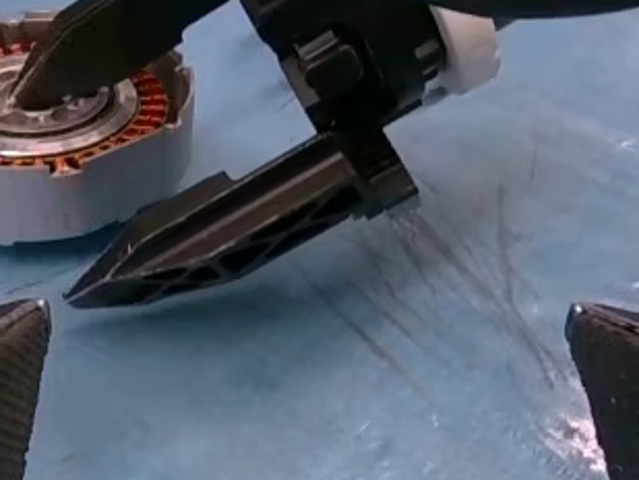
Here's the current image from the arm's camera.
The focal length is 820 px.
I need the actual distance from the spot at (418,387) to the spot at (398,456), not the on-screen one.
22 mm
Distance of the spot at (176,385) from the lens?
192 mm
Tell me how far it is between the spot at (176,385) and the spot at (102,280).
31 mm
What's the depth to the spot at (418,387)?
204 mm
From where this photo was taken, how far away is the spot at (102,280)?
189 mm
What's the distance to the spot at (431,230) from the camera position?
256 mm
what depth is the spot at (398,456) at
187 mm
